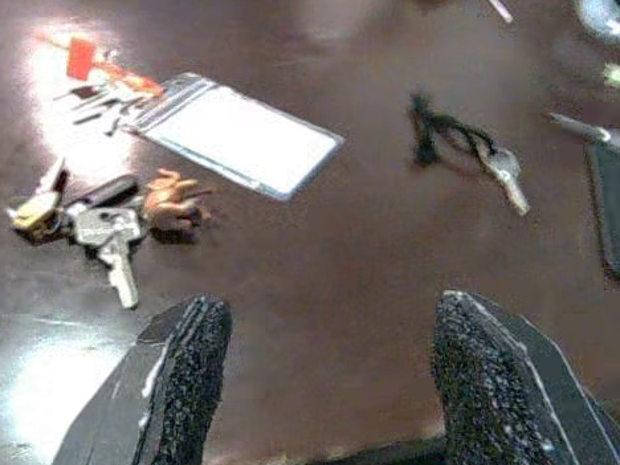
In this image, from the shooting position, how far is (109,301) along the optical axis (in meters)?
0.207

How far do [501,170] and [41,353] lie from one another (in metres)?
0.235

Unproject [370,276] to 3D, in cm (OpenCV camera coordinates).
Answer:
(2.6, 1.9, 23.4)

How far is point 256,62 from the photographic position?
338mm

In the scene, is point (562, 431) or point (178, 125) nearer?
point (562, 431)

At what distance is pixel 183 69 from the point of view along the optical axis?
32.7cm

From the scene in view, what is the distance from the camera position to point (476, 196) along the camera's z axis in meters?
0.276

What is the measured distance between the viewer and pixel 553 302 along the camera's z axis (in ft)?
0.775

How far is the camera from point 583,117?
335 millimetres

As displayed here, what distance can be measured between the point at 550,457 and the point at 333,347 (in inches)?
5.59

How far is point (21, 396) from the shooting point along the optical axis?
17.5 centimetres

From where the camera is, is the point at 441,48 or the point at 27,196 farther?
the point at 441,48

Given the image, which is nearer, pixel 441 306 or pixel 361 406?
pixel 441 306

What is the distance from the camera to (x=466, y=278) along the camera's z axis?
0.239 meters

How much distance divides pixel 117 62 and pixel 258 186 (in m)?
0.138

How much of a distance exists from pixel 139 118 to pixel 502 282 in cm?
20.4

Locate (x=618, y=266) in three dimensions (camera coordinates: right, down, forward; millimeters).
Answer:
(139, 16, 251)
